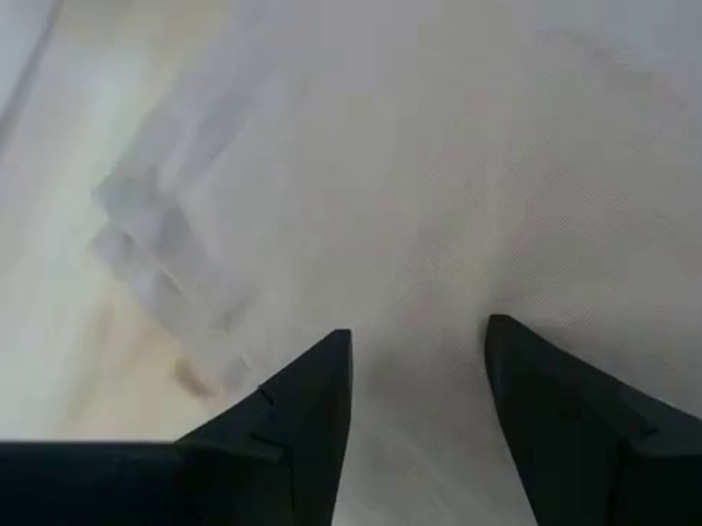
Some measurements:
am i right that point 616,447 is further from camera than point 158,219

nope

Does the camera see point 566,500 from a shorter distance than point 258,73?

yep

please estimate depth for point 268,415

Somewhere near 6.4 centimeters.

What's the depth to point 217,124?

Estimated at 13.9 centimeters.

